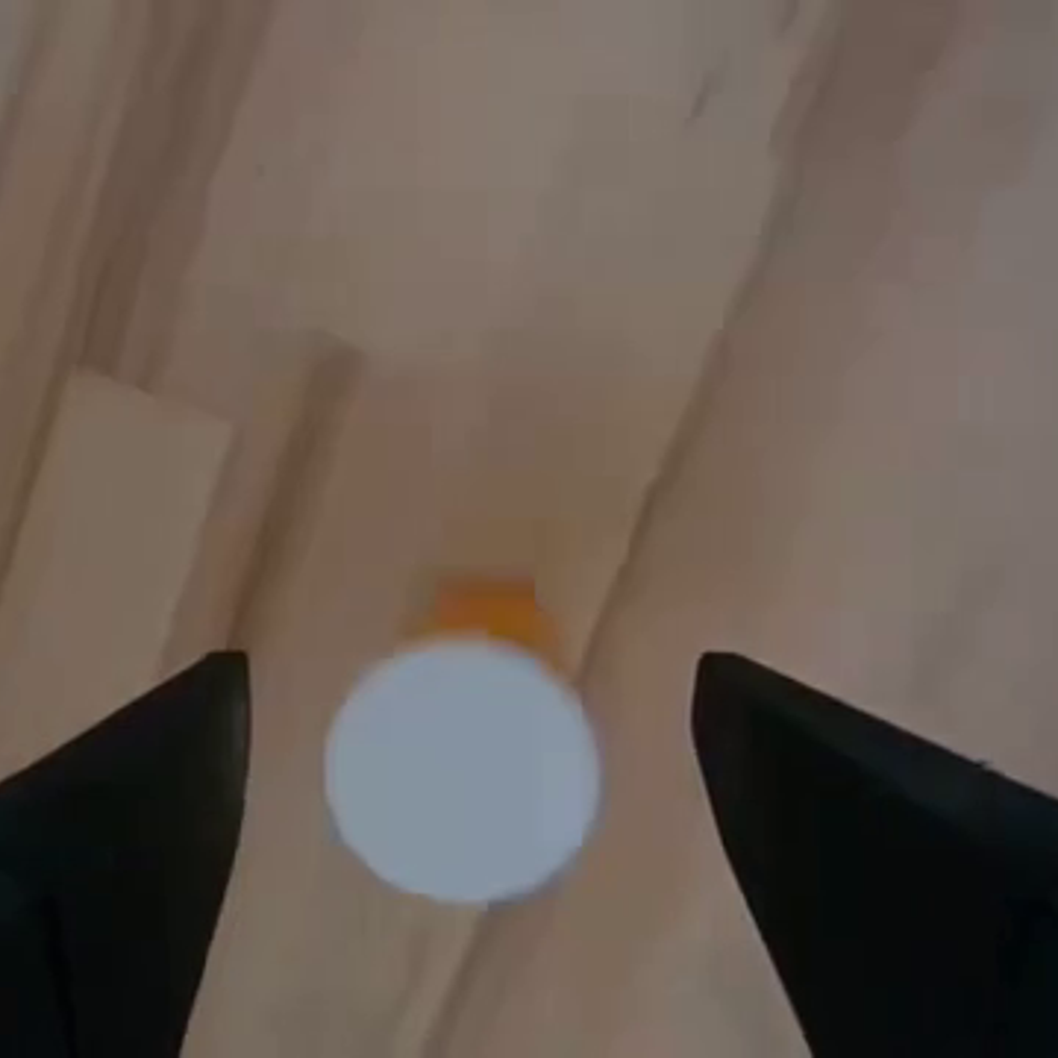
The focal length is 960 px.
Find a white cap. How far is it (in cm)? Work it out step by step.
Position in the image: (462, 745)
Edge pixels: (327, 769), (598, 769)
Span in the image = 598 - 327 = 271 px
Actual span ≈ 4.4 cm
Distance = focal length · actual span / span in the image = 960 · 4.4 / 271 = 15.6 cm
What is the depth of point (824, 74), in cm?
19.2
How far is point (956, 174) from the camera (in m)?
0.19
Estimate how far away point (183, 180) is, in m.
0.21
